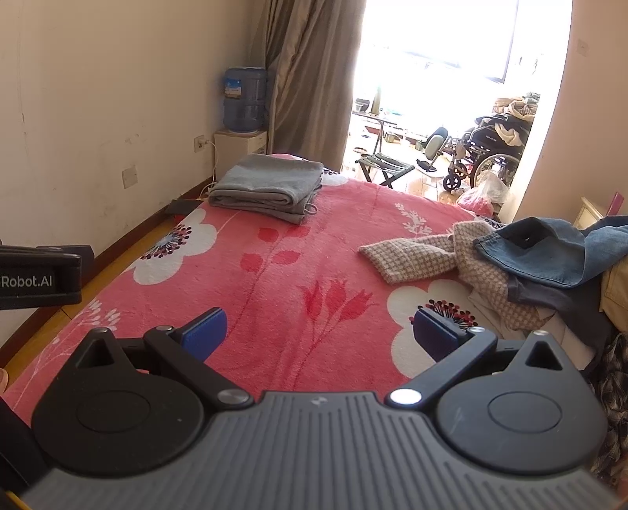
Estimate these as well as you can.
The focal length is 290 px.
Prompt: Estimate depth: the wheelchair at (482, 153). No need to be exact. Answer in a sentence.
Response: The camera is 1.7 m from the wheelchair at (482, 153).

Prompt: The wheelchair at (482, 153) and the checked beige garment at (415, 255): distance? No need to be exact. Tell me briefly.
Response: Around 1.6 m, point to point.

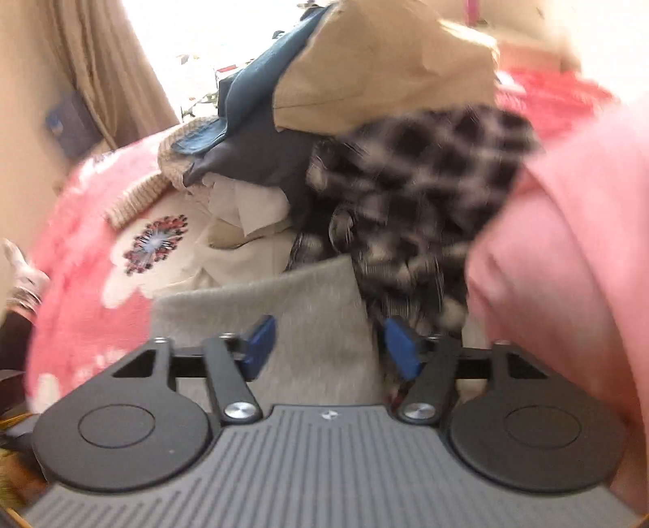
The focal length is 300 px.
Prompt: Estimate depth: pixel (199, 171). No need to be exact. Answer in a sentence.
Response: The camera is 0.3 m from pixel (199, 171).

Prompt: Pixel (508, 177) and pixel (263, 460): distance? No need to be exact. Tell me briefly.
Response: Around 0.3 m, point to point.

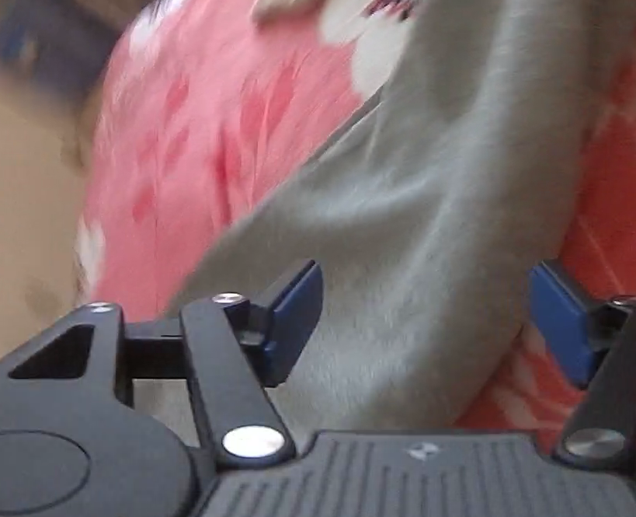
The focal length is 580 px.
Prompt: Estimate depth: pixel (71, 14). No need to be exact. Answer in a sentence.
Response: The camera is 1.6 m from pixel (71, 14).

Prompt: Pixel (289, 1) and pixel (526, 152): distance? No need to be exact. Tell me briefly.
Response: Around 0.4 m, point to point.

